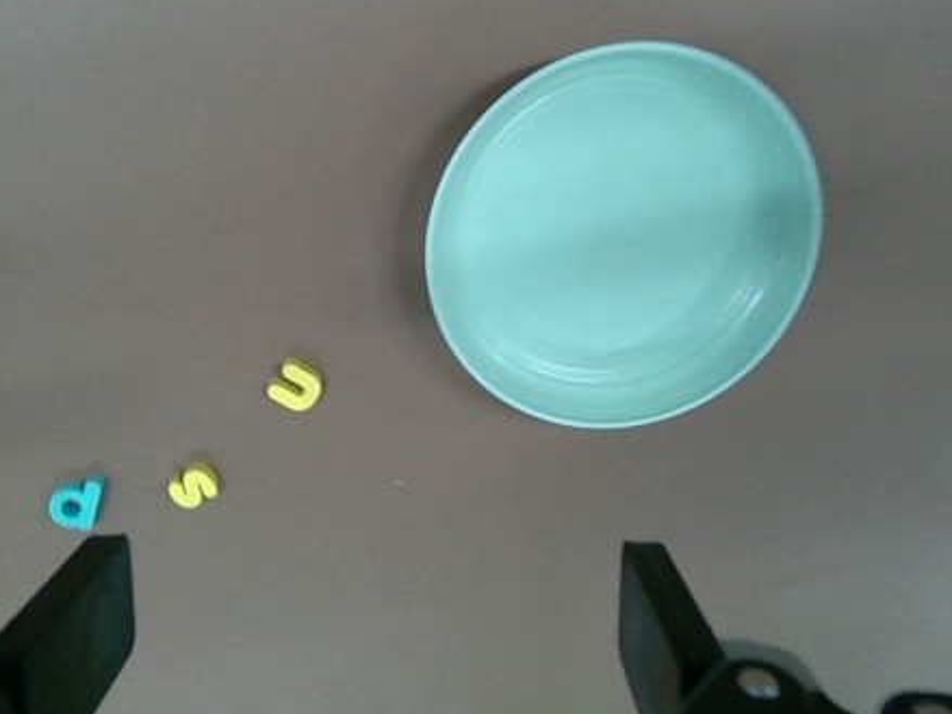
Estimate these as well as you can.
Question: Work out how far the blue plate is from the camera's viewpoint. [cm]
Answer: about 42.9cm

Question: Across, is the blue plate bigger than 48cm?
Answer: nope

